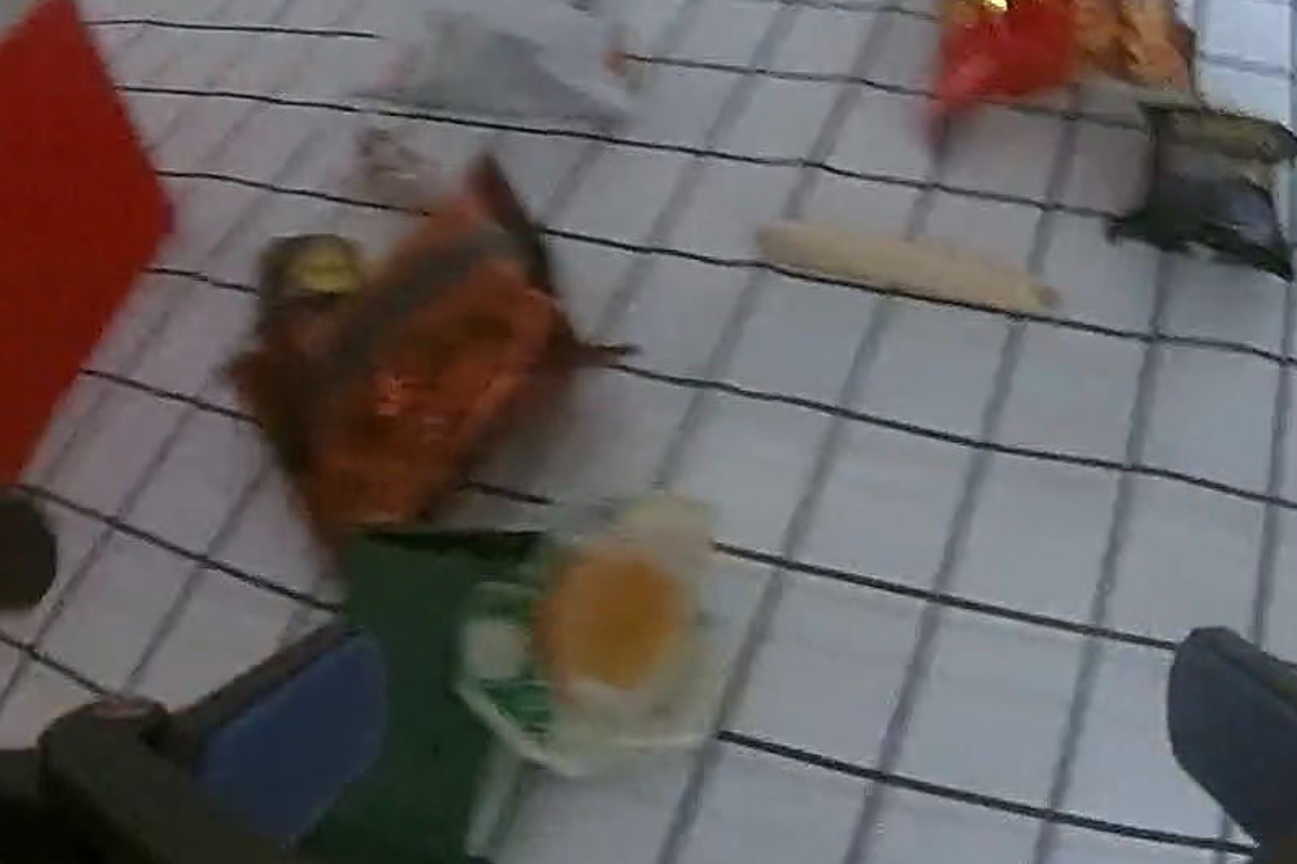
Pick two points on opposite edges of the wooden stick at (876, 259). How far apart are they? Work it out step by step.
Physical size ~ 8.7 cm
Edges: (758, 239), (1053, 291)
Size in the image = sqrt((1053 - 758)**2 + (291 - 239)**2) = 300 px
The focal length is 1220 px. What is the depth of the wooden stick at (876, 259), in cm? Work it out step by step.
Depth = focal length * physical size / size in the image = 1220 * 8.7 / 300 = 35.4 cm
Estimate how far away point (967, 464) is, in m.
0.30
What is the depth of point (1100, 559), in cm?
28.1
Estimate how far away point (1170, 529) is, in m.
0.28
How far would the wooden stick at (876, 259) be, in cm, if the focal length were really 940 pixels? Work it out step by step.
Depth = focal length * physical size / size in the image = 940 * 8.7 / 300 = 27.3 cm
